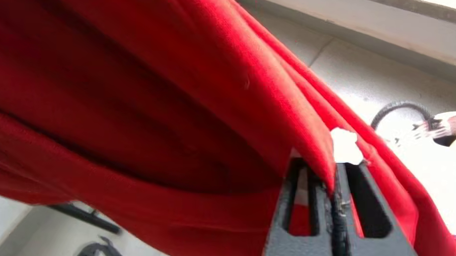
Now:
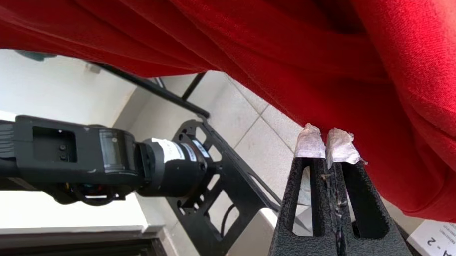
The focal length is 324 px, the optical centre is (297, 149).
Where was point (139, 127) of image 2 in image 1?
[32, 248]
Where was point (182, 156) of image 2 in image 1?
out of view
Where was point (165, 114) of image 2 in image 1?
[68, 232]
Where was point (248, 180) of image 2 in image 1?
out of view
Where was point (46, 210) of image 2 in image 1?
out of view
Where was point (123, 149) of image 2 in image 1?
out of view
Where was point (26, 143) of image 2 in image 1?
out of view
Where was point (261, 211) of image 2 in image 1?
out of view
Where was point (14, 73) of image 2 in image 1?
out of view
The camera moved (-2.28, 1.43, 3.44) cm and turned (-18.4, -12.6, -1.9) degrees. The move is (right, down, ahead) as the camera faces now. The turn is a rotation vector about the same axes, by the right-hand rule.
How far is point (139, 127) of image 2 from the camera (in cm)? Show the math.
In image 1: (32, 248)
Lens distortion: small
Corrected for the turn = (32, 248) rotated by (18.4, 12.6, 1.9) degrees = (140, 129)
Disparity in y = 129 − 127 = 2 px, too small to triangulate
Depth ≈ 149.2 cm
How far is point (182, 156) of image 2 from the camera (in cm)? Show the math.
In image 1: out of view, so can't triangulate
Depth ≈ 47.7 cm
